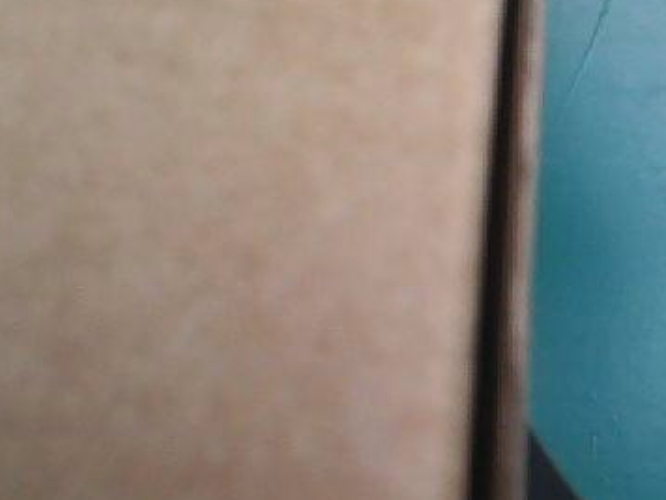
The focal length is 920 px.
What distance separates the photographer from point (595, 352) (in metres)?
0.247

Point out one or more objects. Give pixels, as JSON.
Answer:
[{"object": "board", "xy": [152, 257]}]

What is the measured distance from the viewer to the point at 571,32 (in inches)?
9.33

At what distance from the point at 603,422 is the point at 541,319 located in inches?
1.29

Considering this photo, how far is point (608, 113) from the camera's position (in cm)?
23.7

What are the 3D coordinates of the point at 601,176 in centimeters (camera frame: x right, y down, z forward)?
(7.1, -1.9, 24.0)

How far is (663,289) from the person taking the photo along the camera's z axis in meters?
0.240

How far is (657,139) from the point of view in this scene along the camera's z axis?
0.772ft

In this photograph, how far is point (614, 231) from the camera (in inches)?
9.51

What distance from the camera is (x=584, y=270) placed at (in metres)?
0.245

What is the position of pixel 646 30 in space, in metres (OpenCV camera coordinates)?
(0.081, -0.057, 0.233)

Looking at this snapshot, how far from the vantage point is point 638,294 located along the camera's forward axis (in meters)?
0.242
